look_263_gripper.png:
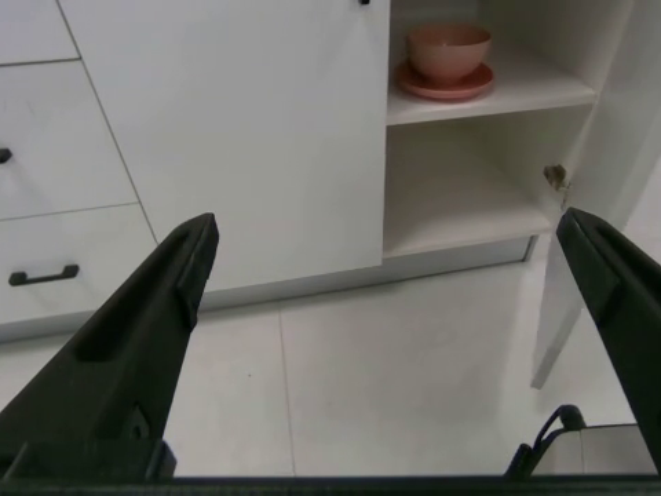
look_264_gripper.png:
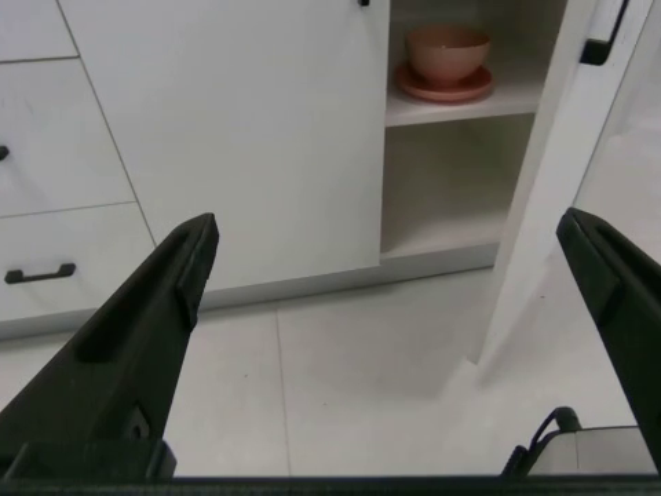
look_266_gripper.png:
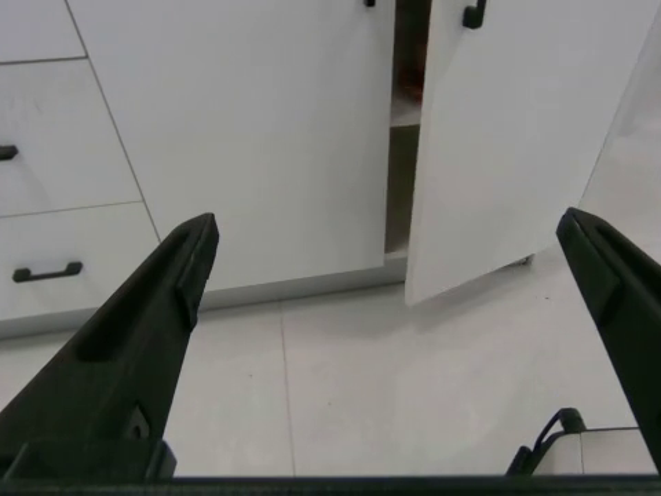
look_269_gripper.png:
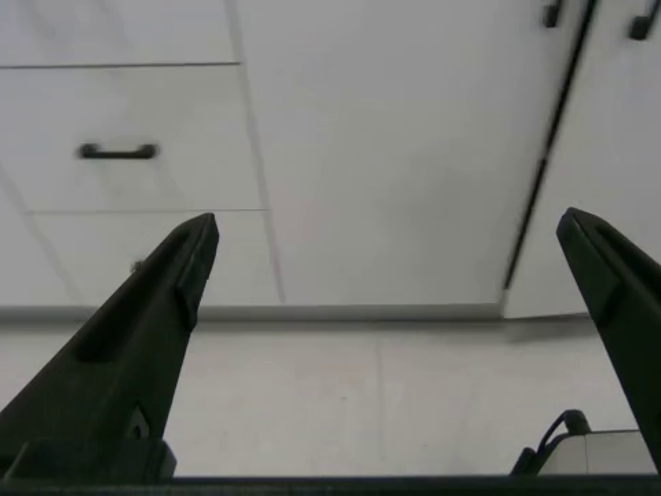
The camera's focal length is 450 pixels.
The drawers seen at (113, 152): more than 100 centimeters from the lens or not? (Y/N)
N
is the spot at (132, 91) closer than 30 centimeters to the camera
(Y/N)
N
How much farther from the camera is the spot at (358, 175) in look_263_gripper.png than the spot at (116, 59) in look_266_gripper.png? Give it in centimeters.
13.6
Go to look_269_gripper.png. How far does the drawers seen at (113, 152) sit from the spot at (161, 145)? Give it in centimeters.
6.3
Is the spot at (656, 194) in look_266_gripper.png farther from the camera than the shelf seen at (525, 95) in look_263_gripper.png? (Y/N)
Y
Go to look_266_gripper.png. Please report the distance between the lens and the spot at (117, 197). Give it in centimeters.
70.5
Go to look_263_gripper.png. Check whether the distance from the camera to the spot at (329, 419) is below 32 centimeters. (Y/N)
N
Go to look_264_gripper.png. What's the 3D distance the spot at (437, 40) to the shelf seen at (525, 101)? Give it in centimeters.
20.0
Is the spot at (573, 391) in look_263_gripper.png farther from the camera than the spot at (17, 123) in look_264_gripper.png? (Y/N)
Y
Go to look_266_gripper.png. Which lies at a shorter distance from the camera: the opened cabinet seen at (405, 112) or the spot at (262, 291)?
opened cabinet seen at (405, 112)
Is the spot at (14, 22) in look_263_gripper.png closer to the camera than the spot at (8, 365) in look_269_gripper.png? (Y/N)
Y
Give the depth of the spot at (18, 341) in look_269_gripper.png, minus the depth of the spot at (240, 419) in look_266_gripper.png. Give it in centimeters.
15.5
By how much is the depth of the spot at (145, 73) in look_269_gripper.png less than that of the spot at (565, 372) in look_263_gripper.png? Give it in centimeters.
23.1
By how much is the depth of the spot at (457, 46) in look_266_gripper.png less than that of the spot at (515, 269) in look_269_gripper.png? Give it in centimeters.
16.5
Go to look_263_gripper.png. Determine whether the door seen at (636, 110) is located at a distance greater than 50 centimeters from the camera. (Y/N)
Y
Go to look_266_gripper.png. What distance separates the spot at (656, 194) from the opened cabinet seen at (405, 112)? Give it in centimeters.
91.1
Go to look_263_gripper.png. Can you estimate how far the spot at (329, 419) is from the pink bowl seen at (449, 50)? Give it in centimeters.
63.3
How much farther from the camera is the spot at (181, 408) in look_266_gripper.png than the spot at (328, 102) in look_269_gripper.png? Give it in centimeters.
22.4
